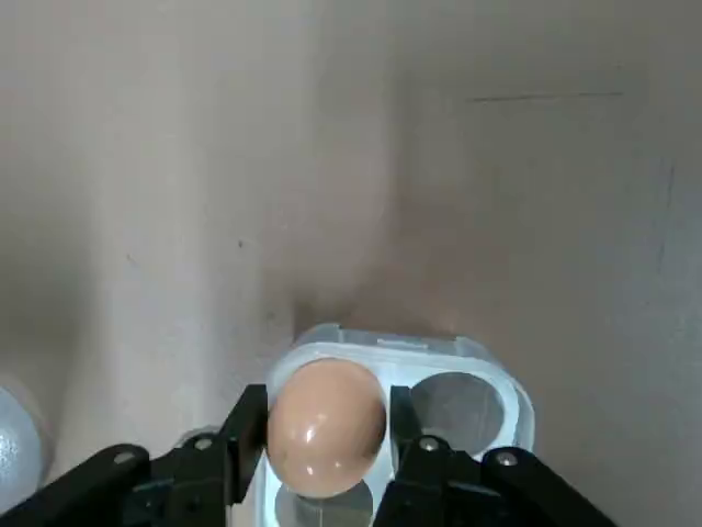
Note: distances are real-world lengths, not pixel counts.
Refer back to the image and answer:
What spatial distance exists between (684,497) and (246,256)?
23.2 cm

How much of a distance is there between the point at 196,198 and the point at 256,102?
4.9 cm

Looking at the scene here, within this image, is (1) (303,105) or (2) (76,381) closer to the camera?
(1) (303,105)

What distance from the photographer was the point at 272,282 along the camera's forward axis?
192 mm

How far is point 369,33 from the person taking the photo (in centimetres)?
17.4

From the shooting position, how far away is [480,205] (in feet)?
0.60

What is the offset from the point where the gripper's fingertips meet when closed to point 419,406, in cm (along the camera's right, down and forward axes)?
(3.7, 0.8, 2.6)

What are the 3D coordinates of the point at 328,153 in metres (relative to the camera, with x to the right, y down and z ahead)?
(-0.010, -0.050, 0.182)

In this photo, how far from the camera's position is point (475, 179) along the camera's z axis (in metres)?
0.18

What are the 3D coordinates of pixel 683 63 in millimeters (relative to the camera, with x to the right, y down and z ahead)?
(133, -83, 171)

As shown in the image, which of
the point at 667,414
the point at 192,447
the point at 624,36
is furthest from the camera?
the point at 667,414

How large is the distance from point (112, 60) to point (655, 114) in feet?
0.75

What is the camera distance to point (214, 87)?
0.18 metres

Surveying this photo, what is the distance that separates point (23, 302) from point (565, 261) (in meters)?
0.25

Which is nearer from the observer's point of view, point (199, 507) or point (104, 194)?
point (199, 507)

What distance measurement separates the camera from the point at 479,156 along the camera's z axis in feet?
0.59

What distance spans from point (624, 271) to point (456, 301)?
74mm

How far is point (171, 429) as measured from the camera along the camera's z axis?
20.5cm

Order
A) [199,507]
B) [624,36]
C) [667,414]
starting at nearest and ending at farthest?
1. [199,507]
2. [624,36]
3. [667,414]

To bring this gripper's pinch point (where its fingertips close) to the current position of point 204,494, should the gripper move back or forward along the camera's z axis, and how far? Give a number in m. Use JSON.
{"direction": "back", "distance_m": 0.075}

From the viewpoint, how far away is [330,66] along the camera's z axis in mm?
177

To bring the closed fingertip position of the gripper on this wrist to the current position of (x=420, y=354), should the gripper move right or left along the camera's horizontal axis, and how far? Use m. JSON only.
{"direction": "right", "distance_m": 0.033}

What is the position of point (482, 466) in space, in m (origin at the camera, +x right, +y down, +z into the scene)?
(0.033, 0.050, 0.107)

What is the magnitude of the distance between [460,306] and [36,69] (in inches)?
8.30

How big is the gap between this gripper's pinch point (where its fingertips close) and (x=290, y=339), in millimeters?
48

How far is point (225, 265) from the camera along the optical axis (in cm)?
19.1

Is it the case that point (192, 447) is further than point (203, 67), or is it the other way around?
point (203, 67)
